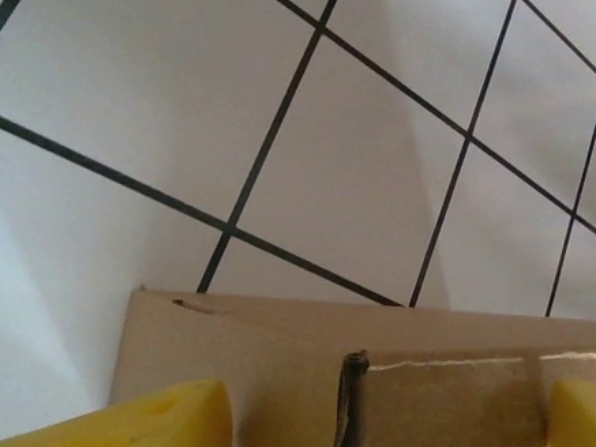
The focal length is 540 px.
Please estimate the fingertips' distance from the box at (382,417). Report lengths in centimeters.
2.2cm
